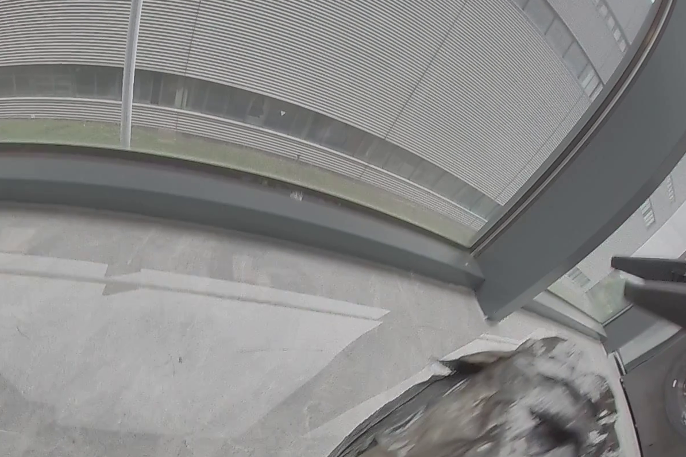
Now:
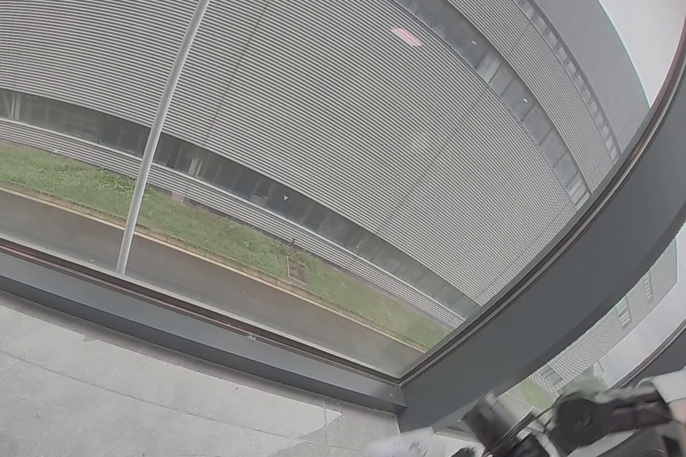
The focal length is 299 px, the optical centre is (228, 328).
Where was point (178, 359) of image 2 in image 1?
[206, 234]
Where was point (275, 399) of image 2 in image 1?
[340, 273]
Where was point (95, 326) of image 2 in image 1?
[88, 213]
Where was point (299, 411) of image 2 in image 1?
[371, 286]
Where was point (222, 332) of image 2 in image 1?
[257, 194]
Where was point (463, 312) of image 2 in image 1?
[536, 156]
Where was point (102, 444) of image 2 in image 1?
[117, 354]
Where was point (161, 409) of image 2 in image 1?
[194, 296]
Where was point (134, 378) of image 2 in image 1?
[150, 263]
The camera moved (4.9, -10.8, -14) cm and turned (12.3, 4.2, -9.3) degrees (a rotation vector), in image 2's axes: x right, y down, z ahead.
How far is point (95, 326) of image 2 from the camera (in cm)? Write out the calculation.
Match in image 1: (88, 213)
Lens distortion: too large to triangulate
Estimated depth ≈ 53.4 cm
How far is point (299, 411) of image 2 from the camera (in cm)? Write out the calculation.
Match in image 1: (371, 286)
Lens distortion: too large to triangulate
Estimated depth ≈ 60.9 cm
